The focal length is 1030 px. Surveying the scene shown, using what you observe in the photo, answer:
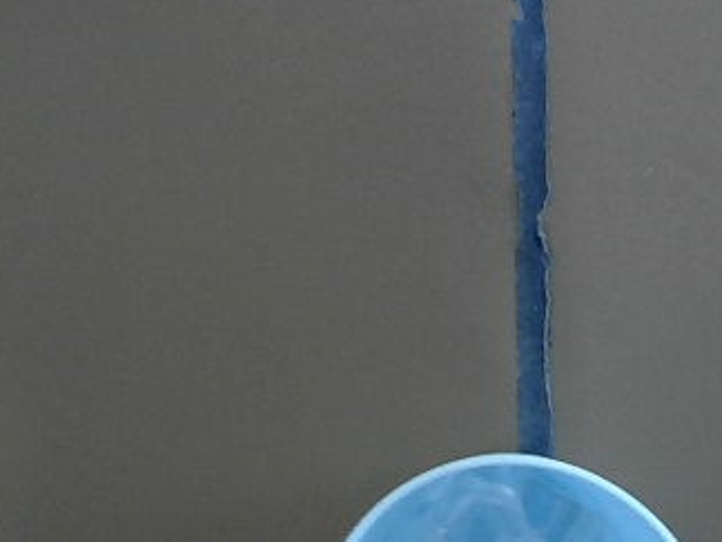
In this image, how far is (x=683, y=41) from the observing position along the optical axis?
27.9 centimetres

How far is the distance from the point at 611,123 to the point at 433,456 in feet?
0.340

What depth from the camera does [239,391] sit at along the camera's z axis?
0.290 metres

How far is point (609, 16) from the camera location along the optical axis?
282mm

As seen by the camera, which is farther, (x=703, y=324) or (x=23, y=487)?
(x=23, y=487)

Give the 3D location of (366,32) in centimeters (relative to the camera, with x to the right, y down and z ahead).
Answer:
(0.2, -6.8, 29.0)

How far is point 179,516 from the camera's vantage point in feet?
0.953

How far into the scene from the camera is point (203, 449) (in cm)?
29.0

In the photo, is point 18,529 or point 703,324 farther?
point 18,529

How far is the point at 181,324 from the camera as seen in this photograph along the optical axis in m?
0.293

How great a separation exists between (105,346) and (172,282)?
0.086 feet

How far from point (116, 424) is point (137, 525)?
1.11 inches

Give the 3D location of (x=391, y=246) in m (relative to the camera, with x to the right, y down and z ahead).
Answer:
(0.008, -0.007, 0.287)

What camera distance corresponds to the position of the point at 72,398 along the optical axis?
0.296 m

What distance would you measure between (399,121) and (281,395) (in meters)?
0.083

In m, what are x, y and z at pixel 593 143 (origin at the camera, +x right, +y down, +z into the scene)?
(0.064, -0.035, 0.281)

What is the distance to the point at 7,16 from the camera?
302 mm

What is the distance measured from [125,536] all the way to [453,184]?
0.437 ft

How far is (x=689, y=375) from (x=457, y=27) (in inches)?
4.54

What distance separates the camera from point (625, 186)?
279 mm
